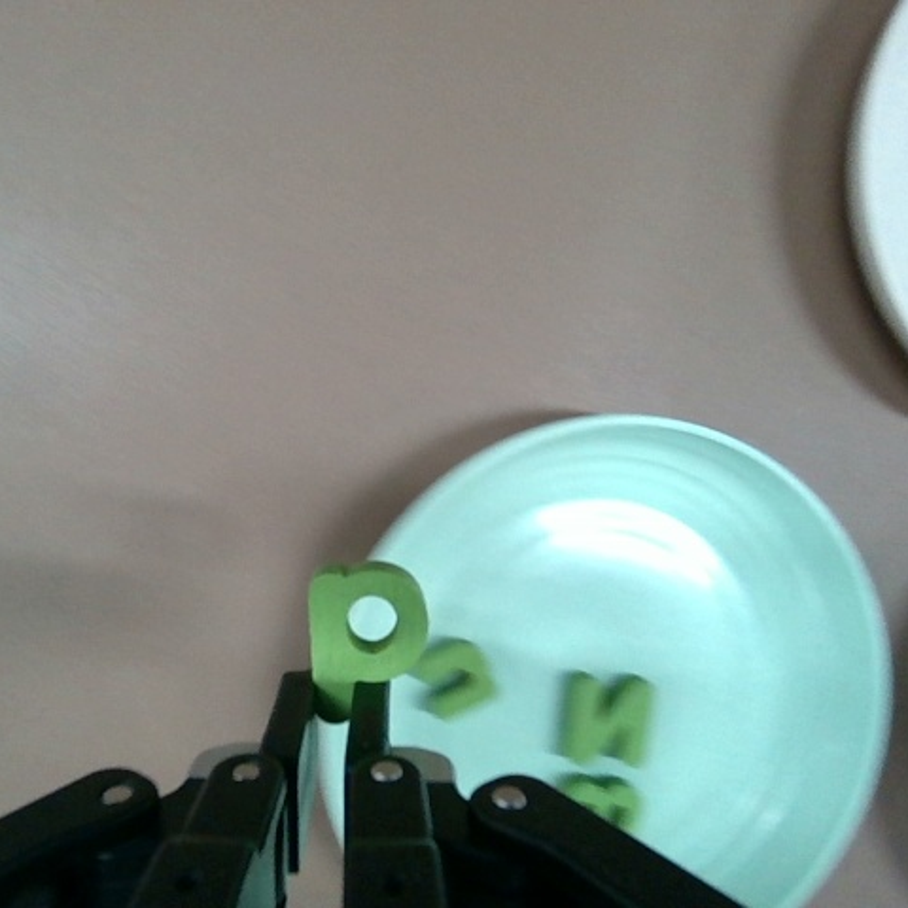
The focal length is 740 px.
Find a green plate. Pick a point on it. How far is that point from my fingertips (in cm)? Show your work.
Where the fingertips would meet: pixel (334, 739), depth ≈ 16.4 cm
Green plate: pixel (604, 547), depth ≈ 26.3 cm
Ahead = object depth - fingertip depth = 26.3 - 16.4 = 9.9 cm
Right of the fingertips ≈ 9.1 cm
Down from the fingertips ≈ -3.2 cm
Total distance = √(ahead² + right² + down²) = √(9.9² + 9.1² + (-3.2)²) = 13.8 cm
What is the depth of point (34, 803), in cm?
10.8
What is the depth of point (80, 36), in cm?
23.2
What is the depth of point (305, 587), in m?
0.252
